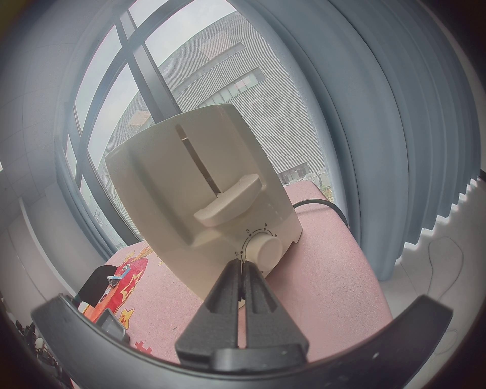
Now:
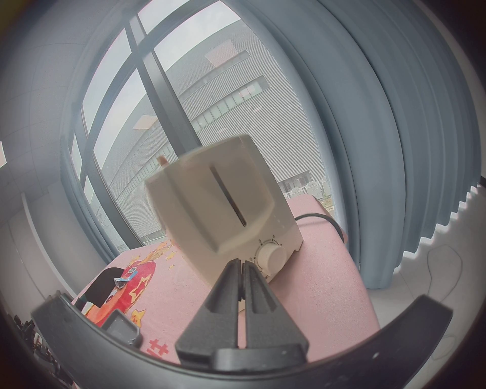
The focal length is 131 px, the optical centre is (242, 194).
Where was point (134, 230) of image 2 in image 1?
[132, 228]
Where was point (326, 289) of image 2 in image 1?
[332, 287]
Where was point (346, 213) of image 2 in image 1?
[347, 206]
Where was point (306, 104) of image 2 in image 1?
[302, 92]
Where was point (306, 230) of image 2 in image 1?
[306, 218]
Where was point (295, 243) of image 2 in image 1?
[293, 234]
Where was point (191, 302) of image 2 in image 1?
[178, 301]
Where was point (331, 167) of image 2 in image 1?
[330, 157]
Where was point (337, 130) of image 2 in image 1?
[335, 118]
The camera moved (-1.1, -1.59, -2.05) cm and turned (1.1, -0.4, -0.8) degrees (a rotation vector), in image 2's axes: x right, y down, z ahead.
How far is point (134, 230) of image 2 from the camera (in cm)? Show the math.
Same point in image 1: (132, 228)
Lens distortion: too large to triangulate
Depth by eye: about 133.7 cm
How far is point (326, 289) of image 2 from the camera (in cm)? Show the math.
Same point in image 1: (332, 287)
Lens distortion: too large to triangulate
Depth by eye: about 9.4 cm
